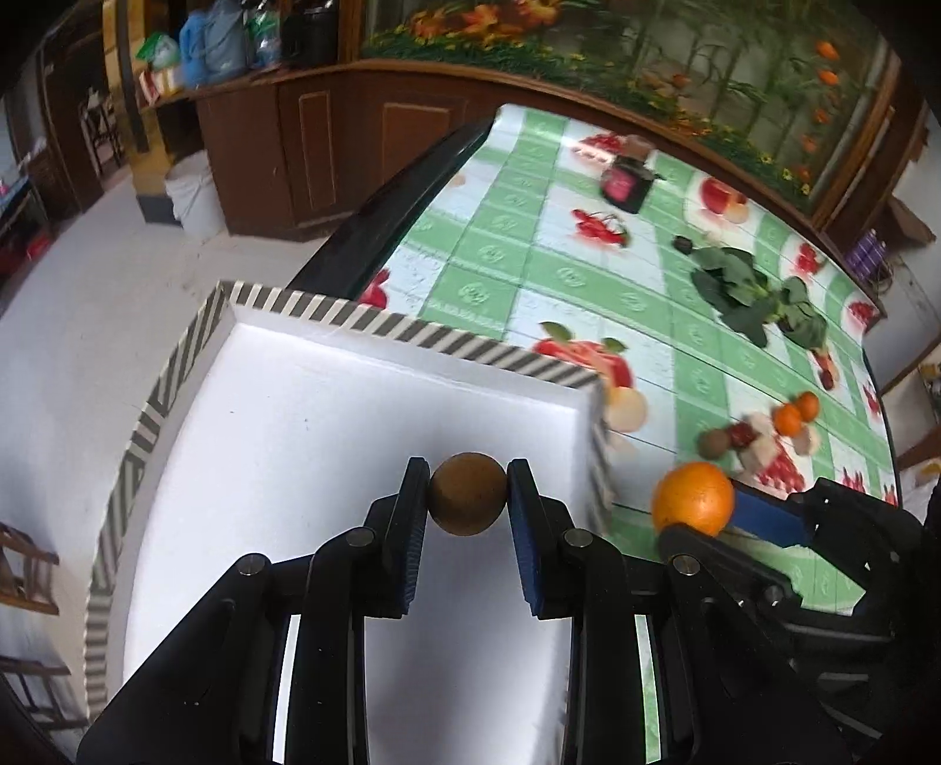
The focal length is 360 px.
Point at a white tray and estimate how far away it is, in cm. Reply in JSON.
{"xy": [289, 412], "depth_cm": 17.7}
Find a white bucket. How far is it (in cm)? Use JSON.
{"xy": [191, 187], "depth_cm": 105.9}
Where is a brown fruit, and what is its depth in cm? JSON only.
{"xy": [469, 484], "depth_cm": 10.9}
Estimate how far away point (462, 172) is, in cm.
35.1
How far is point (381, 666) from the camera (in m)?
0.12
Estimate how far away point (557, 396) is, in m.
0.20
